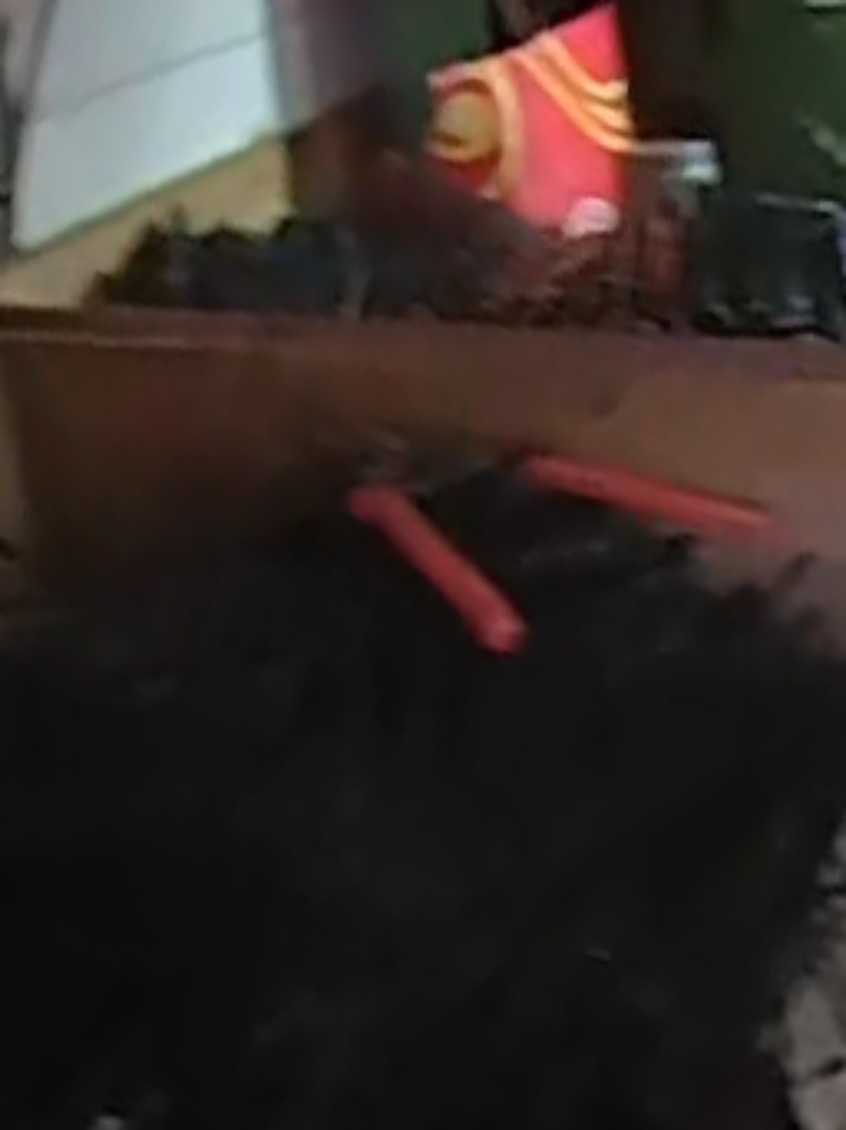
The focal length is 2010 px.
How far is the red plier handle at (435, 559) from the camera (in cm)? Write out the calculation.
Endpoints: (361, 485), (520, 647)
Actual size ≈ 6.3 cm
Apparent size = sqrt((520 - 361)^2 + (647 - 485)^2) = 227 px
Depth = focal length * actual size / apparent size = 2010 * 6.3 / 227 = 55.8 cm
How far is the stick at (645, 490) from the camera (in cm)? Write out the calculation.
Endpoints: (518, 463), (771, 528)
Actual size ≈ 7.9 cm
Apparent size = sqrt((771 - 518)^2 + (528 - 463)^2) = 261 px
Depth = focal length * actual size / apparent size = 2010 * 7.9 / 261 = 60.8 cm
